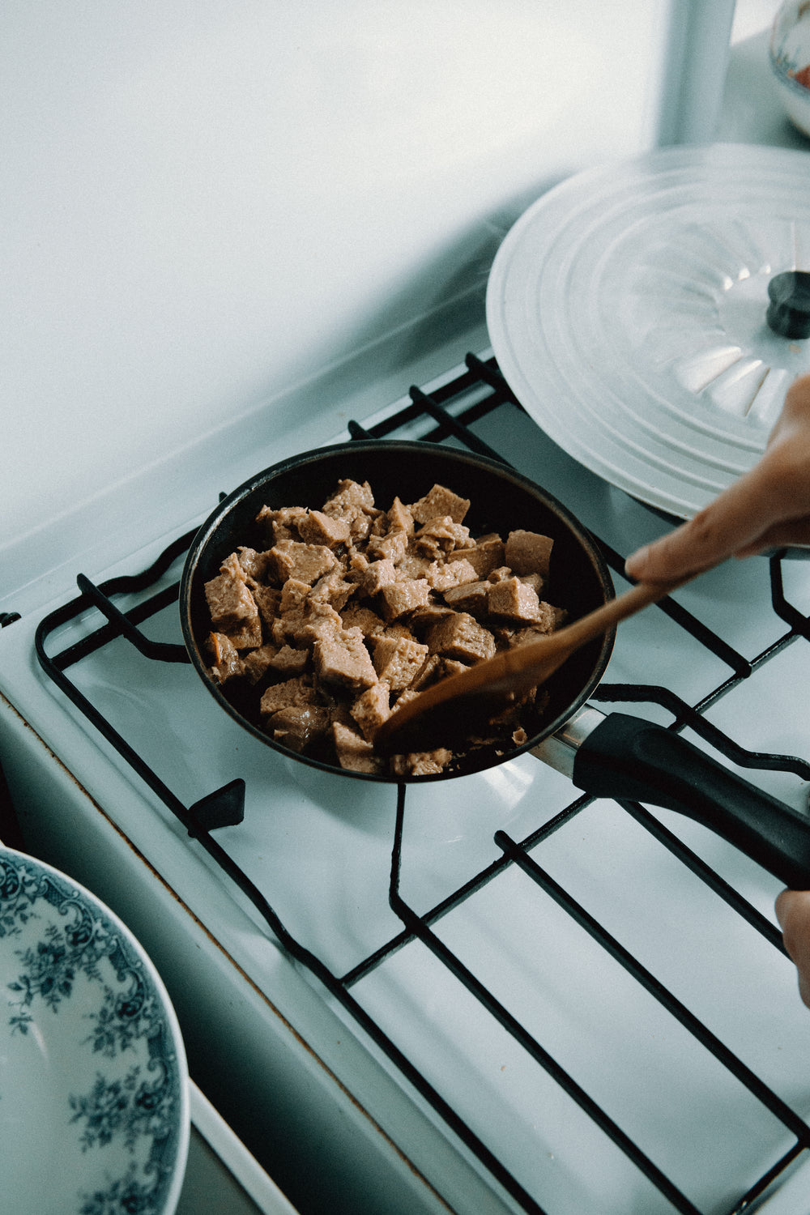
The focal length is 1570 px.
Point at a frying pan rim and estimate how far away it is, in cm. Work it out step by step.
Position in the image: (390, 446)
Opposite edges: (182, 570), (612, 628)
Span in pixels = sqrt((612 - 182)**2 + (628 - 570)**2) = 434 px
True span ~ 24.4 cm
Depth = focal length * true span / span in pixels = 1570 * 24.4 / 434 = 88.3 cm
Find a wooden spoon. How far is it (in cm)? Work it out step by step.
Position in the image: (500, 678)
Opposite edges: (377, 748), (688, 578)
Span in pixels = sqrt((688 - 377)**2 + (748 - 578)**2) = 354 px
True span ~ 17.3 cm
Depth = focal length * true span / span in pixels = 1570 * 17.3 / 354 = 76.7 cm
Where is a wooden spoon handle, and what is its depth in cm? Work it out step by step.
Position in the image: (615, 611)
Opposite edges: (560, 641), (688, 578)
Span in pixels = sqrt((688 - 560)**2 + (641 - 578)**2) = 143 px
True span ~ 6.5 cm
Depth = focal length * true span / span in pixels = 1570 * 6.5 / 143 = 71.4 cm
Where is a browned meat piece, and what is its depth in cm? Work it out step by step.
Position in the image: (230, 597)
Opposite edges: (228, 556), (232, 628)
Span in pixels = sqrt((232 - 228)**2 + (628 - 556)**2) = 72 px
True span ~ 3.9 cm
Depth = focal length * true span / span in pixels = 1570 * 3.9 / 72 = 85.0 cm
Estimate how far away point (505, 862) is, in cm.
80.3
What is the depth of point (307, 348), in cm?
99.7
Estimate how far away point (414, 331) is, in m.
1.053
